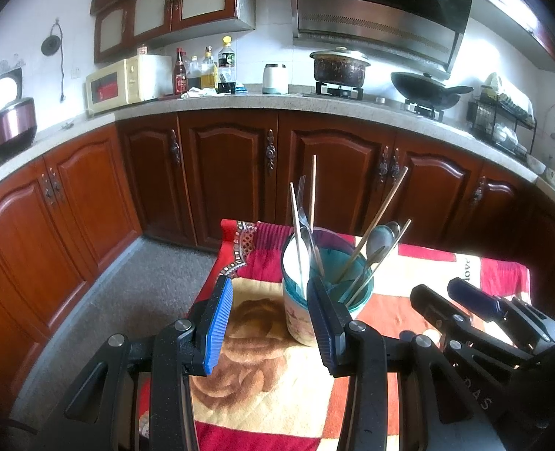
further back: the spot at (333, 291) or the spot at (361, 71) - the spot at (361, 71)
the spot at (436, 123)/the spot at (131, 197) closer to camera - the spot at (436, 123)
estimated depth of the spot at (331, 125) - 0.682 metres
